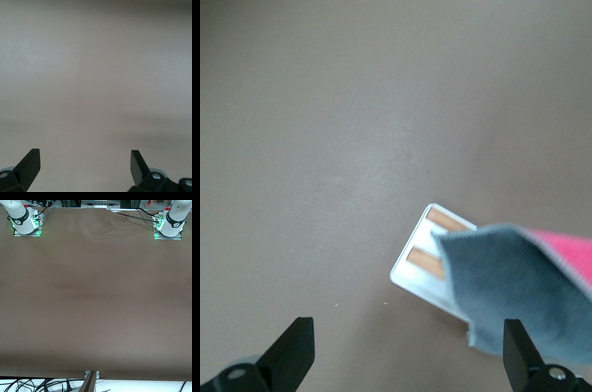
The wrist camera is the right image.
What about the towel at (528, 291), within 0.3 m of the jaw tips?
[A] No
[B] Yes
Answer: [B] Yes
